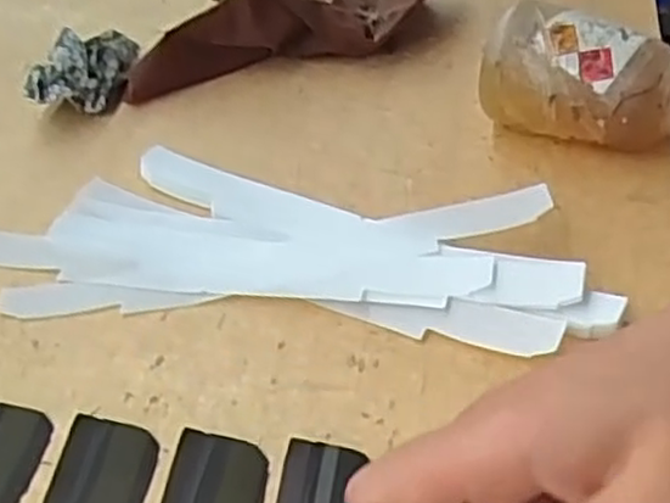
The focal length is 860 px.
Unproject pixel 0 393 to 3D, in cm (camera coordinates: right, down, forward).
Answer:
(-14.1, 6.0, 37.0)

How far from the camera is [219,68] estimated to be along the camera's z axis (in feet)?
1.751

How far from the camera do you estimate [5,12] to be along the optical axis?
0.620 m

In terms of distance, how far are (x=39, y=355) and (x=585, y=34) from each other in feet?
0.995

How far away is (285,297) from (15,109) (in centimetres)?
24.7

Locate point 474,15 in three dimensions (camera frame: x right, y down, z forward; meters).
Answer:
(0.094, -0.159, 0.580)

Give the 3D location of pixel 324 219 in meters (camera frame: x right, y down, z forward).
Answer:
(-0.005, -0.015, 0.424)

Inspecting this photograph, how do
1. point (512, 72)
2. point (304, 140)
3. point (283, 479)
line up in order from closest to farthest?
point (283, 479), point (512, 72), point (304, 140)

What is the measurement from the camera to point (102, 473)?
338mm

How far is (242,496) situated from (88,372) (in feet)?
0.319

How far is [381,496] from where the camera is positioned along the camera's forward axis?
201 mm

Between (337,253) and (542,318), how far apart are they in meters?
0.099

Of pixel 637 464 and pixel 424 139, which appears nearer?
pixel 637 464

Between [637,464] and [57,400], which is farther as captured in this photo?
[57,400]

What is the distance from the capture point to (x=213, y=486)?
328mm

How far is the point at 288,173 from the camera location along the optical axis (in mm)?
474

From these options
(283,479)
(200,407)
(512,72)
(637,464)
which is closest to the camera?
(637,464)

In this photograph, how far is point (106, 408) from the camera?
1.190ft

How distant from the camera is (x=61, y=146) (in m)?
0.502

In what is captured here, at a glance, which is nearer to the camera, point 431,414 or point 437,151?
point 431,414

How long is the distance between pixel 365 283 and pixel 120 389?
11.5 cm

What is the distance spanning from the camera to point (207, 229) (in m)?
0.429

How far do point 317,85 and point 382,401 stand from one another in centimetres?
24.3
